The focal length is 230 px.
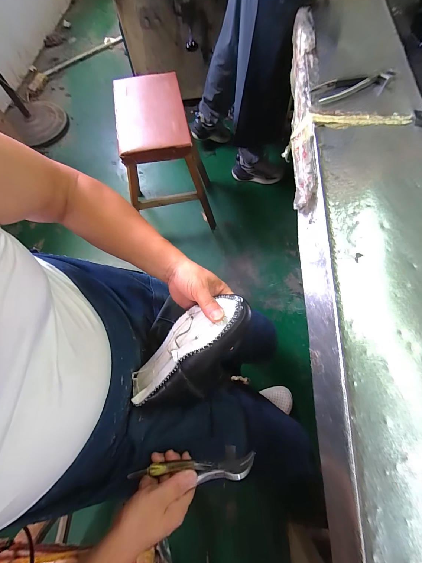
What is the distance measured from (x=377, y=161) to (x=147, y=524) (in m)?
0.66

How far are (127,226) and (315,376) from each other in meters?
0.35

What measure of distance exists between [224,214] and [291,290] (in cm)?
50.9

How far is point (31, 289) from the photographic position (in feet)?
0.75

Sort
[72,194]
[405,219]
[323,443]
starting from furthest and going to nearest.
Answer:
[405,219], [72,194], [323,443]

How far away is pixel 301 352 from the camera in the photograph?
3.005ft

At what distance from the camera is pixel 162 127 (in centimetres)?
72.7

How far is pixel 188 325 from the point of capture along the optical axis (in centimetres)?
34.4

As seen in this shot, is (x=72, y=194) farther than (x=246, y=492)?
No

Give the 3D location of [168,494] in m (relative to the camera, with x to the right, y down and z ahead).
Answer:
(-0.056, 0.284, 0.307)

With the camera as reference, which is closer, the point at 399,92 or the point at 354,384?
the point at 354,384

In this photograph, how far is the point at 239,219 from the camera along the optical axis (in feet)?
3.85

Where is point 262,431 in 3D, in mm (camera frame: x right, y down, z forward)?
(107, 306, 467)

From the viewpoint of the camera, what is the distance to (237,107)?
103.3 centimetres

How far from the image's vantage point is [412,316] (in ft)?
1.01

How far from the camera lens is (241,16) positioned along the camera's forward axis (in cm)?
73.4

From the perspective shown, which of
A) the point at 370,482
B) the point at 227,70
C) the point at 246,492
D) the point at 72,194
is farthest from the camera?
the point at 227,70

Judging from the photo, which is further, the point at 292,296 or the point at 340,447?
the point at 292,296

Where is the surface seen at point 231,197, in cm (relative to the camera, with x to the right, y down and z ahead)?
(11.3, -44.9, 120.5)

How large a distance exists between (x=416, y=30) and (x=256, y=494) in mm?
1403

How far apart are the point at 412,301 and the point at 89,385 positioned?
44.4cm

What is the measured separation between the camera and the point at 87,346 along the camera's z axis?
288 mm

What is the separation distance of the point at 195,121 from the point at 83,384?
4.376 feet
